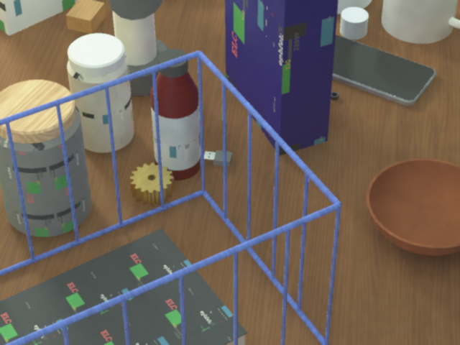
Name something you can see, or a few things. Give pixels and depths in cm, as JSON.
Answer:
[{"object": "phone", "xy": [380, 72], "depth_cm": 128.8}, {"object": "cylinder", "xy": [353, 23], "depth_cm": 133.2}]

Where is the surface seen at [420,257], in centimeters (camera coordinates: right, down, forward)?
(18.8, 8.4, 108.5)

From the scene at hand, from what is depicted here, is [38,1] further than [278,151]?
Yes

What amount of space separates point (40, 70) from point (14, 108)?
0.279m

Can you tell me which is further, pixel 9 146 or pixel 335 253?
pixel 9 146

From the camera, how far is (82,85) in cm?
113.2

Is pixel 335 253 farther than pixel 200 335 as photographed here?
No

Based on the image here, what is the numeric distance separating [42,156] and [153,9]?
0.830 ft

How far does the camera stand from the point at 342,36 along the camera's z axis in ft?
4.441

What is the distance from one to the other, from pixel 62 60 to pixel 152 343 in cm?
47.2

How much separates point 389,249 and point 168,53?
0.965ft

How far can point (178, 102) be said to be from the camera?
1.097 meters

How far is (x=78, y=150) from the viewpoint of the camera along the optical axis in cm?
105.9

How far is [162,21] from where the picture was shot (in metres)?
1.379

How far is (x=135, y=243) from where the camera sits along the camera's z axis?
1.060 metres

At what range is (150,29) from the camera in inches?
48.56

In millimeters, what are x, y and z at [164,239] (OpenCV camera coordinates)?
(-63, 65, 1063)

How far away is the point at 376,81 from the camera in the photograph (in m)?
1.275
